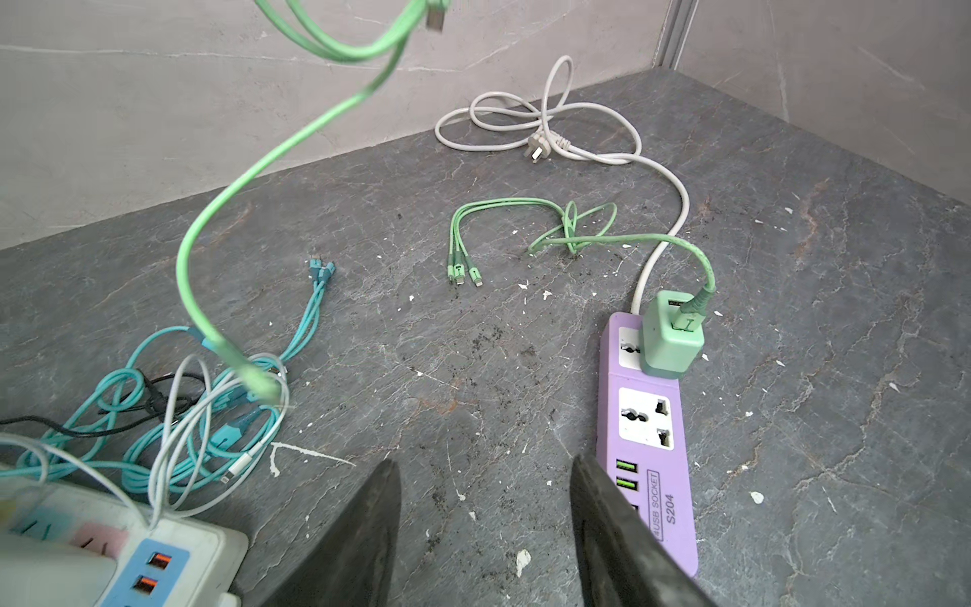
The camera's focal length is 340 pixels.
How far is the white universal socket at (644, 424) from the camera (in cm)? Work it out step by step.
True size ≈ 3.4 cm
Opposite edges: (640, 443), (651, 393)
Size in the image = sqrt((651 - 640)^2 + (443 - 393)^2) = 51 px
Distance from the camera = focal length * true size / size in the image = 340 * 3.4 / 51 = 22.7 cm
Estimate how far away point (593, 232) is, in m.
0.385
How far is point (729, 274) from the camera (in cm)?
34.1
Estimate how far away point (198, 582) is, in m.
0.184
